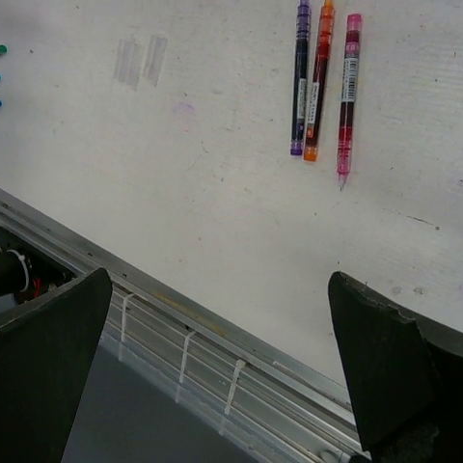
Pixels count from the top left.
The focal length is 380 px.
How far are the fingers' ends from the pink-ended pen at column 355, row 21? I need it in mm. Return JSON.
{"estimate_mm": 220}

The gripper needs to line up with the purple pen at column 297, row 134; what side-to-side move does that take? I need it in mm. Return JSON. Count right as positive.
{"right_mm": 55}

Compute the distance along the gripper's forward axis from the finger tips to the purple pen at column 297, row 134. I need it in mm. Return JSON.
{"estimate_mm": 169}

